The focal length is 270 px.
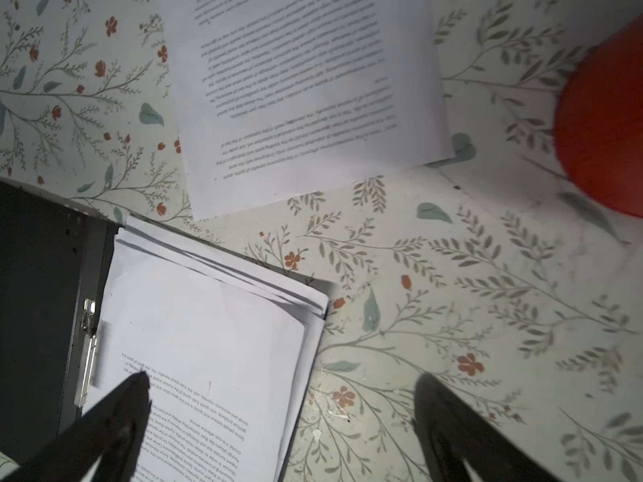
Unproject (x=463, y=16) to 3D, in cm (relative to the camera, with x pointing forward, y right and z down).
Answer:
(18.9, 9.0, -13.7)

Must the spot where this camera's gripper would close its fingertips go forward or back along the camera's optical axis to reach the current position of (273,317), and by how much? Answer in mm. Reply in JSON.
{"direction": "forward", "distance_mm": 121}

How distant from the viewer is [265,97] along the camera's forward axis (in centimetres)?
21.5

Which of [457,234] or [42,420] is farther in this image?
[42,420]

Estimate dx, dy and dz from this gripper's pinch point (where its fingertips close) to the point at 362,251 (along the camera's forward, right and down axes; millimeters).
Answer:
(114, 43, -42)

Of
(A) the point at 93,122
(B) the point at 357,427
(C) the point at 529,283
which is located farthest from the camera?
(A) the point at 93,122

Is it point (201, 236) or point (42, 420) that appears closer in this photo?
point (201, 236)

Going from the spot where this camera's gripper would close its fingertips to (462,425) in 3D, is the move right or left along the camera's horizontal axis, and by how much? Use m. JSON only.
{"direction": "right", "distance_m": 0.051}

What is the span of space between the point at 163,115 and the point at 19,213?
223 mm

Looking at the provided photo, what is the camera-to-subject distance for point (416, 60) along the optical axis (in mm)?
194

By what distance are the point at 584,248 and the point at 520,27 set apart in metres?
0.13

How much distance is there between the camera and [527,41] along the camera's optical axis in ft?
0.60

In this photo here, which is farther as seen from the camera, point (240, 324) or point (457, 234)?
point (240, 324)

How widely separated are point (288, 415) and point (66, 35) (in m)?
0.42

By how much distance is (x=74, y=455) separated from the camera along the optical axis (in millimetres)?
57

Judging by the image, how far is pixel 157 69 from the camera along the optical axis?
0.23m

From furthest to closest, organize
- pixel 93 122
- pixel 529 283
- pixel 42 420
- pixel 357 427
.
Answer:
pixel 42 420, pixel 93 122, pixel 357 427, pixel 529 283

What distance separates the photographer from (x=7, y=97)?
26.9 cm

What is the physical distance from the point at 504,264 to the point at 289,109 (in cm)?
18.1

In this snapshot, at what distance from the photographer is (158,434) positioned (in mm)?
244

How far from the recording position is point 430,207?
0.652 feet

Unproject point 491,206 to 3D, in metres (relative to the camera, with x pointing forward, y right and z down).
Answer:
(0.192, 0.108, -0.021)

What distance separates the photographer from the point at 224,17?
0.22m

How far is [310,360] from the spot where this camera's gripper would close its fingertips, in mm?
117

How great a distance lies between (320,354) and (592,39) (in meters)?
0.25

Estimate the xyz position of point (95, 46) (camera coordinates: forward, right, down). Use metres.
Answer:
(0.242, -0.230, -0.187)

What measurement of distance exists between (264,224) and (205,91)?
12.2 centimetres
